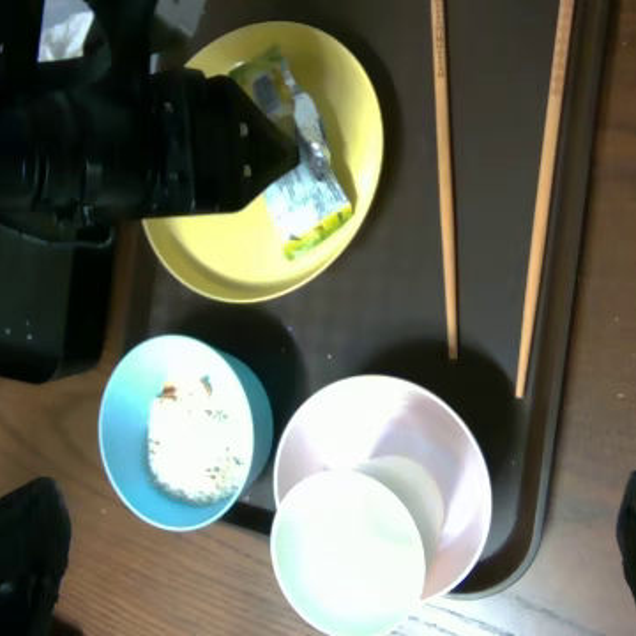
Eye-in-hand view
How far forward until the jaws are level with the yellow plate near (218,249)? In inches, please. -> 12.2 in
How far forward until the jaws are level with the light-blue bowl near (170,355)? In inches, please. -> 10.5 in
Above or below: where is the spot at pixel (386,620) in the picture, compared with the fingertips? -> Below
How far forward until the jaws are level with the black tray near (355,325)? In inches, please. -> 9.9 in
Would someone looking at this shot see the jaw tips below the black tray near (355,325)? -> Yes
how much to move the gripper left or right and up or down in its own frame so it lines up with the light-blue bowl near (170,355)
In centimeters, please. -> Left 11.1 cm / down 11.4 cm
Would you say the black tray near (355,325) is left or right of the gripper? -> Right
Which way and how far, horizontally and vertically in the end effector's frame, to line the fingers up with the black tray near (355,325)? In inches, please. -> Right 0.5 in / down 3.3 in
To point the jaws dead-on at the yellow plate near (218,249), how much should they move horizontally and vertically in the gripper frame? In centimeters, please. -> Left 8.2 cm / down 5.4 cm
